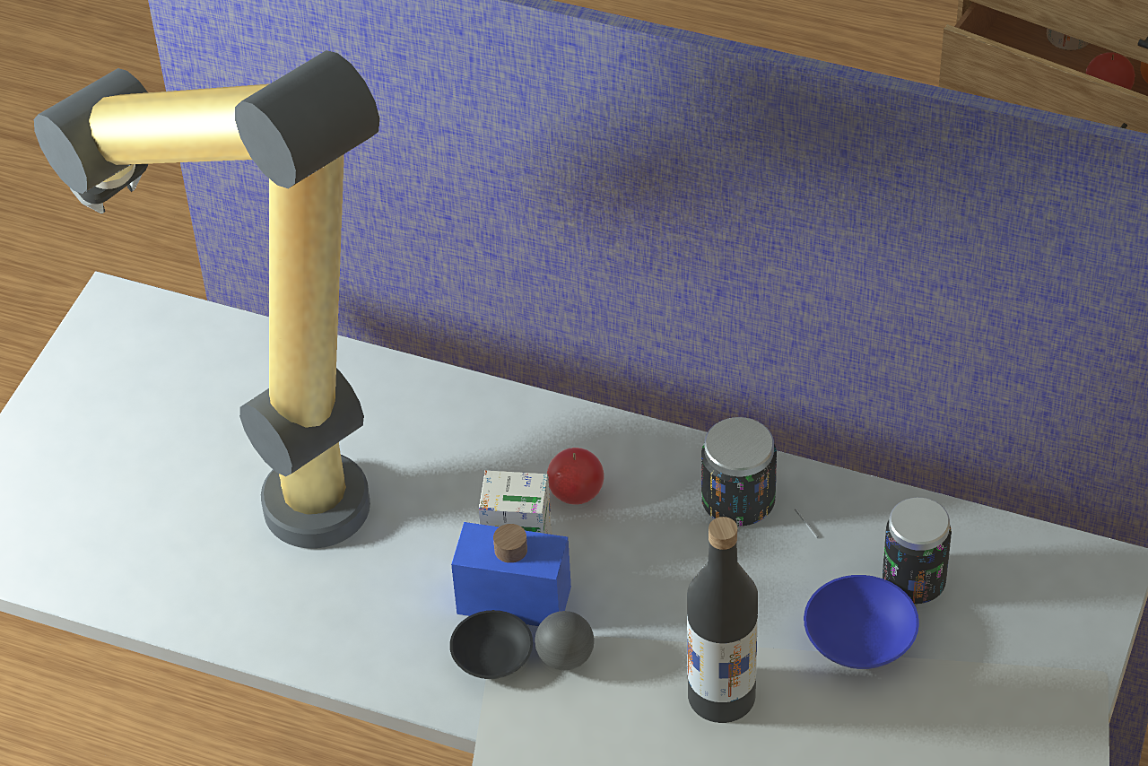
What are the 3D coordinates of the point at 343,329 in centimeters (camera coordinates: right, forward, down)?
(-32.4, 391.7, -7.5)

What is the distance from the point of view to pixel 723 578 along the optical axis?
292.7 cm

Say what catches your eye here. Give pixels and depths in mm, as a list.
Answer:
- cylinder (510, 543): 3116 mm
- jar (738, 471): 3195 mm

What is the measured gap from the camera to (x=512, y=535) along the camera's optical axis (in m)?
3.123

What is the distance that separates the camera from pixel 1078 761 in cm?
303.9

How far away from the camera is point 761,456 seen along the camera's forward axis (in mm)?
3203

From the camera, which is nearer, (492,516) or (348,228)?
(492,516)

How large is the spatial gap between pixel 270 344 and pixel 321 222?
10.48 inches

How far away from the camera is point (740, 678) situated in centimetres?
303.4

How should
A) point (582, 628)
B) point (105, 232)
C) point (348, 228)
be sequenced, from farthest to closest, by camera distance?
point (105, 232)
point (348, 228)
point (582, 628)

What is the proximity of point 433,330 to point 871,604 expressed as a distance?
91.4 cm

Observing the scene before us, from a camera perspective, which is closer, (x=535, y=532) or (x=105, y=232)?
(x=535, y=532)

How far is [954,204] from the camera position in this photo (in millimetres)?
3303

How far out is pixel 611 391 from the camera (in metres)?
3.799

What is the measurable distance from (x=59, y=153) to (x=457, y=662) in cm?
71.6

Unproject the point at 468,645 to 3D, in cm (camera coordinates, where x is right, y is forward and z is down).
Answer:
(-12.0, 316.5, 29.9)

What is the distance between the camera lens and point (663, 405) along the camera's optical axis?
378.1cm

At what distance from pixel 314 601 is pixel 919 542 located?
0.701 m
